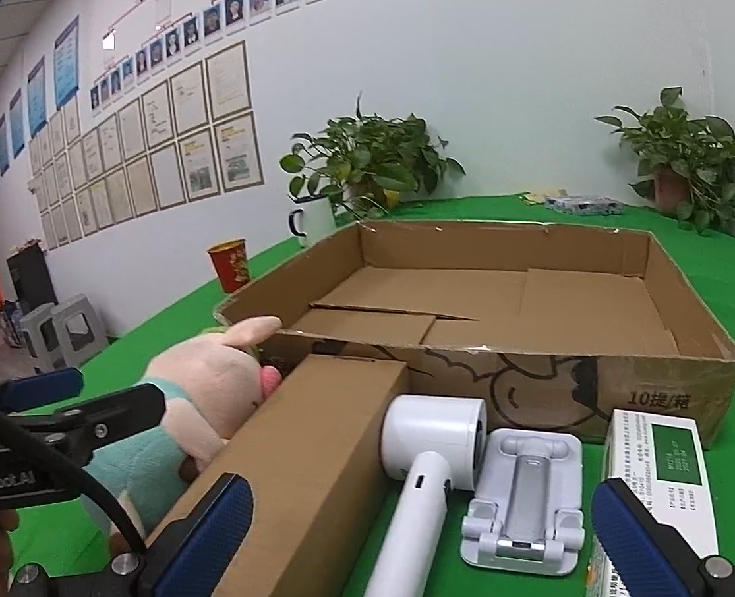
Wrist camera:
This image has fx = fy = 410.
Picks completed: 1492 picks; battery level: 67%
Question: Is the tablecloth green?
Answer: Yes, it's green.

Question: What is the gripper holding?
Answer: The gripper doesn't appear to be holding anything.

Question: Camera distance of the tray located at (550, 390)? Report lengths in millimeters. Return JSON.
Answer: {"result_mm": 238}

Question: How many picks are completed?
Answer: 1492 picks have been completed.

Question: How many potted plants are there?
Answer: Two potted plants.

